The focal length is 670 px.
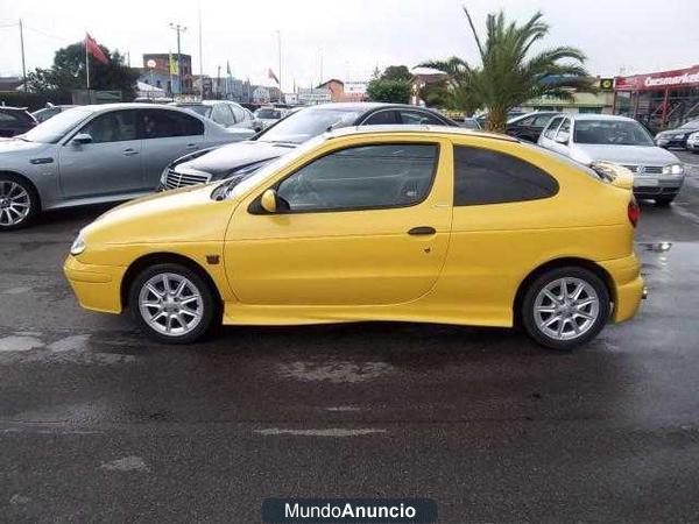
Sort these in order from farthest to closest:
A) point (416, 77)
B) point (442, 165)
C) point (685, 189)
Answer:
point (416, 77) > point (685, 189) > point (442, 165)

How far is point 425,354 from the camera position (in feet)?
15.6

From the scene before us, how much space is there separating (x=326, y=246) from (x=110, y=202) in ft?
19.2

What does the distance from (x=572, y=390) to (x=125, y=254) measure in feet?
10.2

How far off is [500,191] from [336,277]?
1287 millimetres

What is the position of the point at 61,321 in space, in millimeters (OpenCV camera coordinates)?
(-2311, 481, 5359)

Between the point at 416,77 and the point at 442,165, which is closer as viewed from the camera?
the point at 442,165

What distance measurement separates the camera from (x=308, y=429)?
369 centimetres

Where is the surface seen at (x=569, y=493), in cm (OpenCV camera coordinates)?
(102, 108, 311)

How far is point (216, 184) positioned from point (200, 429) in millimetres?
2415

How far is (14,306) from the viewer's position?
573 centimetres

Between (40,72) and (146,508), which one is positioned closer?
(146,508)

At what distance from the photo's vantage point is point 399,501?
3.05m

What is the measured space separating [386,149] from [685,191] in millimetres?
10908

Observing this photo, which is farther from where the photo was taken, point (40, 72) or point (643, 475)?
point (40, 72)

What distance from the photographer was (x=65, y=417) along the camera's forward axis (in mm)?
3791

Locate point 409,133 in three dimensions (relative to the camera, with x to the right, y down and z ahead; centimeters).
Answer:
(43, -91, 474)

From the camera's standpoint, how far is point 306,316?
4.70 meters

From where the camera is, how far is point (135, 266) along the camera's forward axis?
4723 mm

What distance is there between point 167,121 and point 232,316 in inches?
237

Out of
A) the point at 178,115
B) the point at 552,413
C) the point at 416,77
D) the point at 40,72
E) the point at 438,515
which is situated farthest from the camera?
the point at 40,72

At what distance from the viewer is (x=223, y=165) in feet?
25.6

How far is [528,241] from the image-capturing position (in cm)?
457
